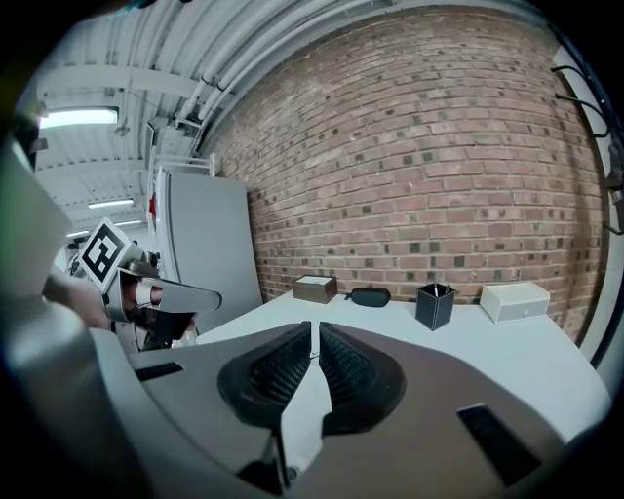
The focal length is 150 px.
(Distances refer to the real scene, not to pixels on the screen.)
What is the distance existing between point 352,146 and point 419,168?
306 millimetres

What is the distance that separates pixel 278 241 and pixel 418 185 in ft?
2.63

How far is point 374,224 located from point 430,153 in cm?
37.0

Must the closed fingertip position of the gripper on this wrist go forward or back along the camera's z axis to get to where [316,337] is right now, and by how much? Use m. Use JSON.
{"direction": "forward", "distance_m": 0.325}

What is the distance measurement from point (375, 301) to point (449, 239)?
0.38 meters

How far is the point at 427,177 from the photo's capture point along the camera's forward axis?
44.9cm

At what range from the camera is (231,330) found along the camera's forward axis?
19.38 inches

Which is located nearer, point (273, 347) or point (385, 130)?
point (273, 347)

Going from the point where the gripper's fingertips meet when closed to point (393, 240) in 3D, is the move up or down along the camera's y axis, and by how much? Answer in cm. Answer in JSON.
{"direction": "up", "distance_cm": 9.4}

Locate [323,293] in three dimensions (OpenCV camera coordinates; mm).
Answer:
(37, 196, 643)

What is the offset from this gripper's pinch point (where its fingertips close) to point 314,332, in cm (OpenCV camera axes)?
(0.5, 22.6, 35.2)

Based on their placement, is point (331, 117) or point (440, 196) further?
point (331, 117)

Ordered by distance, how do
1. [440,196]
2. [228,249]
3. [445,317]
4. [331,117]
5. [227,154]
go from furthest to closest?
[227,154]
[228,249]
[331,117]
[440,196]
[445,317]

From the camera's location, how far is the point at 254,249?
108.4 cm

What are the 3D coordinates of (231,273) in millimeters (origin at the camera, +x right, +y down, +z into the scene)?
(-516, 144, 836)

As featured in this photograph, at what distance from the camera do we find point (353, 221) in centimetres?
64.6

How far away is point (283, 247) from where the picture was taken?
0.91 m

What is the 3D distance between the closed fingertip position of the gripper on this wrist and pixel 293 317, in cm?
52.2

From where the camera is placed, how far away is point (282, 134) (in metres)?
0.77

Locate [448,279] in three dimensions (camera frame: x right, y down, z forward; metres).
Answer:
(0.529, 0.115, 0.458)

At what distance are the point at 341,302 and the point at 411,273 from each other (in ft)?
1.08

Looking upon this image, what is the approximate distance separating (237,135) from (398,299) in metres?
1.70

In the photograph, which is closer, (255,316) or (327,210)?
(255,316)

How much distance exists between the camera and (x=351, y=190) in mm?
624

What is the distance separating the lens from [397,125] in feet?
1.50

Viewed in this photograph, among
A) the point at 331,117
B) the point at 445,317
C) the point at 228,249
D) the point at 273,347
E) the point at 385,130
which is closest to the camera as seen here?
the point at 273,347

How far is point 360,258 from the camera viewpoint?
655 millimetres
